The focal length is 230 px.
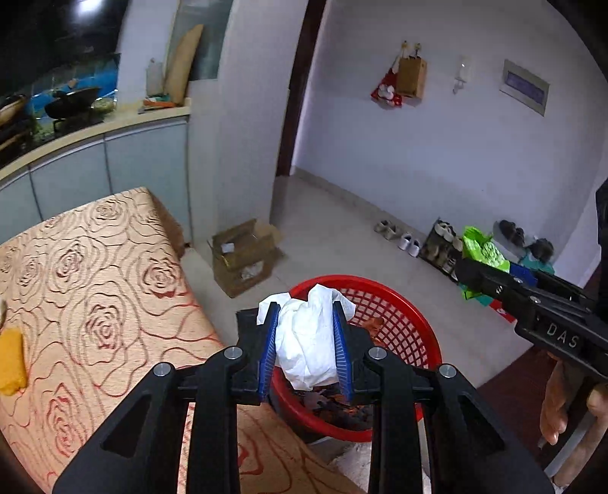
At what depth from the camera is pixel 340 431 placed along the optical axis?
150mm

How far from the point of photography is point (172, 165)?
34.95 inches

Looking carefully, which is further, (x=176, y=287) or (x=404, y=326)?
(x=404, y=326)

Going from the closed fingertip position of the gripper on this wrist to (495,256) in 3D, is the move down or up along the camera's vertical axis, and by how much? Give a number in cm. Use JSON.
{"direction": "up", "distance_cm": 3.2}

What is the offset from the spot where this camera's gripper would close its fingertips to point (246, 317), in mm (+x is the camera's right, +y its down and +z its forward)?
(-110, 90, 300)

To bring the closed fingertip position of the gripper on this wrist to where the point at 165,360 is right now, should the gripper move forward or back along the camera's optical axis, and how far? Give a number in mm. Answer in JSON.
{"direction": "forward", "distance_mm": 35}

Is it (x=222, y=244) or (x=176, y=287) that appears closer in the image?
(x=176, y=287)

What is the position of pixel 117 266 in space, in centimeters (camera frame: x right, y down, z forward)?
(-23.6, 1.8, 22.7)

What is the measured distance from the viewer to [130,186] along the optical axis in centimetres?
76.9

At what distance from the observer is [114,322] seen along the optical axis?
0.174 m

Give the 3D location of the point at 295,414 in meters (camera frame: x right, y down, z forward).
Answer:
(-0.006, 0.133, 0.160)

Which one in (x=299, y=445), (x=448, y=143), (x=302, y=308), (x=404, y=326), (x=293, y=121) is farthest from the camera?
(x=293, y=121)

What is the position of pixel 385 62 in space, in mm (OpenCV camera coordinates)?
(647, -1507, 1311)

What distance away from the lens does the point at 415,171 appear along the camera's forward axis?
1.593 metres

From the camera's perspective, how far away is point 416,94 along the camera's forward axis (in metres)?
1.220

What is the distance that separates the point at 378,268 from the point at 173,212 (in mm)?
1222

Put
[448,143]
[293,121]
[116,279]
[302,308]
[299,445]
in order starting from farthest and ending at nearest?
[293,121] → [448,143] → [116,279] → [299,445] → [302,308]

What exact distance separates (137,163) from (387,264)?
1.513 meters

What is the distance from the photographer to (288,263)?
1.305 meters

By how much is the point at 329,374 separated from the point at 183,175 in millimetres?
1126

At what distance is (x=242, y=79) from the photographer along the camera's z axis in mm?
636

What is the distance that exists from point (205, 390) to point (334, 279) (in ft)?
0.821

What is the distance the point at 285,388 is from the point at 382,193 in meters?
1.933

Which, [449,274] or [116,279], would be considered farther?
[449,274]

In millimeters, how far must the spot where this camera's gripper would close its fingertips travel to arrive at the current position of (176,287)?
172

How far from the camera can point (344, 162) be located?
6.560 ft

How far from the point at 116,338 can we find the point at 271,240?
3.020 feet
